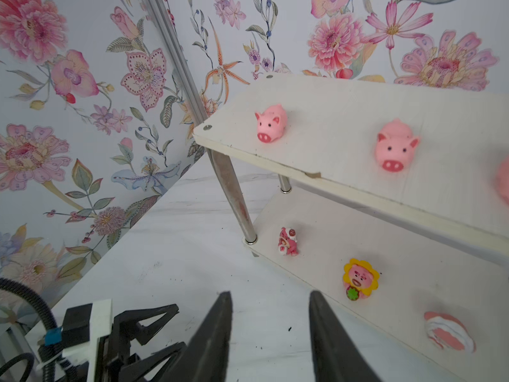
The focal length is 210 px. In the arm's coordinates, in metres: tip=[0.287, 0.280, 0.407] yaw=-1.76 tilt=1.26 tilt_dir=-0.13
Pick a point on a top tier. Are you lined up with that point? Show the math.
Top tier: pixel (470, 126)
Where the gripper would land if it went straight down: (280, 330)
Offset right in the image ≈ 0.201 m
Offset up in the image ≈ 0.157 m
Image right, in the arm's axes = (cos(yaw), sin(yaw)) = (cos(-1.76), sin(-1.76)) = (-0.188, -0.982)
Image up, in the arm's axes = (-sin(yaw), cos(yaw)) = (0.982, -0.188)
Move = offset right × image right + offset up × image up = 0.201 × (-0.188, -0.982) + 0.157 × (0.982, -0.188) = (0.116, -0.227) m
Target = tip + move = (0.287, 0.280) + (0.116, -0.227) = (0.403, 0.053) m
Distance to move = √(0.116² + (-0.227)²) = 0.255 m
Lined up (within 0.02 m)? 0.255 ≥ 0.02, so no
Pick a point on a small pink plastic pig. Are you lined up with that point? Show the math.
Small pink plastic pig: pixel (273, 120)
Where the gripper would land if it went straight down: (280, 330)
Offset right in the image ≈ 0.003 m
Offset up in the image ≈ 0.182 m
Image right, in the arm's axes = (cos(yaw), sin(yaw)) = (cos(-1.76), sin(-1.76)) = (-0.188, -0.982)
Image up, in the arm's axes = (-sin(yaw), cos(yaw)) = (0.982, -0.188)
Move = offset right × image right + offset up × image up = 0.003 × (-0.188, -0.982) + 0.182 × (0.982, -0.188) = (0.178, -0.037) m
Target = tip + move = (0.287, 0.280) + (0.178, -0.037) = (0.465, 0.243) m
Distance to move = √(0.178² + (-0.037)²) = 0.182 m
Lined up (within 0.02 m)? 0.182 ≥ 0.02, so no
